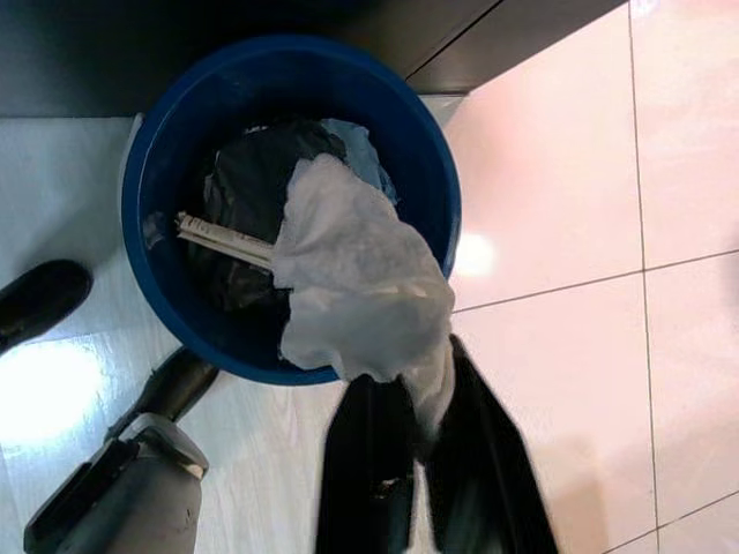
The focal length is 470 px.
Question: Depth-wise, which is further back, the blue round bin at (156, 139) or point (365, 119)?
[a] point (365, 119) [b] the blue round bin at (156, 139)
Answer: [a]

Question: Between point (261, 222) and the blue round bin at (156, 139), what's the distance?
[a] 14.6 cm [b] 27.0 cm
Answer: [a]

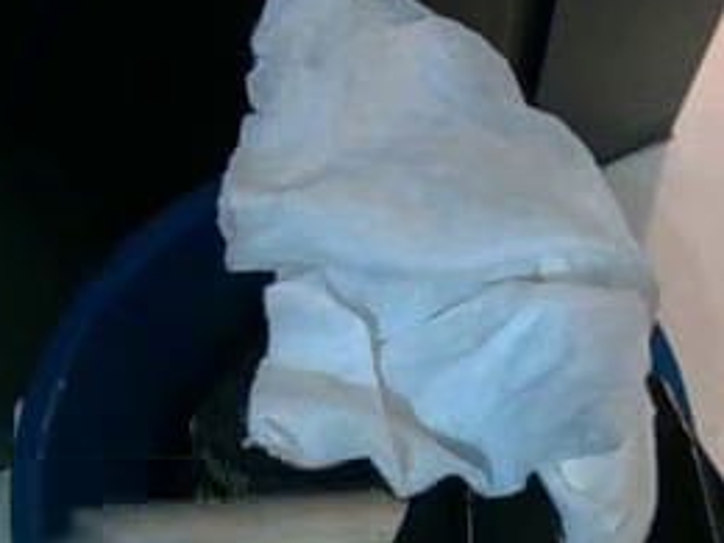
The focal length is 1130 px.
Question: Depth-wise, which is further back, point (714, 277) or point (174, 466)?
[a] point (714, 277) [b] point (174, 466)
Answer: [a]

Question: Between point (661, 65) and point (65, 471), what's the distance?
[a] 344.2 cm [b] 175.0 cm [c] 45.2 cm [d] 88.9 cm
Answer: [c]

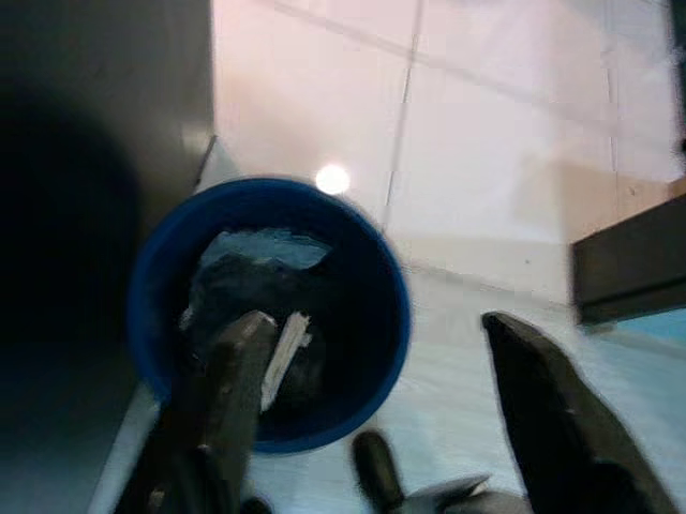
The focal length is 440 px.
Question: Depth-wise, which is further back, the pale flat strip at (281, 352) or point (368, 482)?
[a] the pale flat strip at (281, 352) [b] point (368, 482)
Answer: [b]

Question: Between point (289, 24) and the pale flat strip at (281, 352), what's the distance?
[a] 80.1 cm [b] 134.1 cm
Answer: [a]

